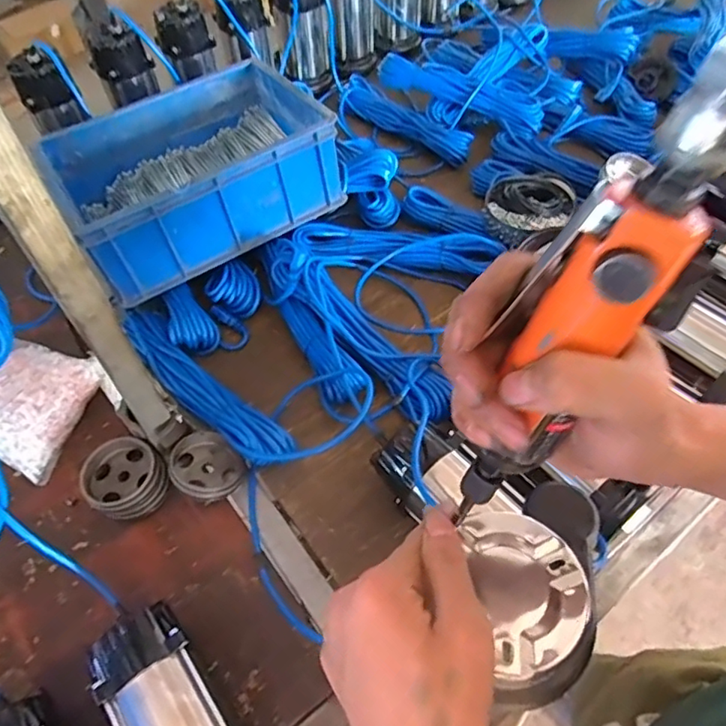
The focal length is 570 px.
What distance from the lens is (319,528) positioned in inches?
26.67

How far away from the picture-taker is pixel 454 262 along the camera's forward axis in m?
0.890

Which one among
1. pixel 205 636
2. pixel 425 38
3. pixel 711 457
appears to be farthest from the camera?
pixel 425 38

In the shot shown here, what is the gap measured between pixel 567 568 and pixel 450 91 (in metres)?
1.011

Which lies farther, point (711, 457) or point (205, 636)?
point (205, 636)

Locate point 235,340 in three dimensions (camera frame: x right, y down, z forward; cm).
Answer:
(-19.7, -3.5, 86.9)

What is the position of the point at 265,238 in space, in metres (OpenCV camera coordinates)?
(-0.152, -0.196, 0.887)

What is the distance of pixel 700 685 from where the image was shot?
49.9 cm

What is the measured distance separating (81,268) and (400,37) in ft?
3.840

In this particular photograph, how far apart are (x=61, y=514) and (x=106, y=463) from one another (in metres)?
0.100

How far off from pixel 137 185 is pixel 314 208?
315 millimetres

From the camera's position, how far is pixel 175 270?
847 millimetres

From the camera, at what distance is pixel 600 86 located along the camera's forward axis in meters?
1.217

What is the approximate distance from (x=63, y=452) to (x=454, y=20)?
1305mm

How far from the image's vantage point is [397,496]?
2.161 feet

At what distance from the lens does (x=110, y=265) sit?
0.782 m

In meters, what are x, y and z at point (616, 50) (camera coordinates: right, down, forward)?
(0.542, -0.667, 1.207)

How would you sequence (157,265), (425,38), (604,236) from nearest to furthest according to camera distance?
(604,236) < (157,265) < (425,38)

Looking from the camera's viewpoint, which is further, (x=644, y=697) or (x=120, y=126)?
(x=120, y=126)

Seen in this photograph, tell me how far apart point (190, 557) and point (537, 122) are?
97.5 cm

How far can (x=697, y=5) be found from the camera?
4.438 ft

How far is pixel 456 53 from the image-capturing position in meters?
1.304
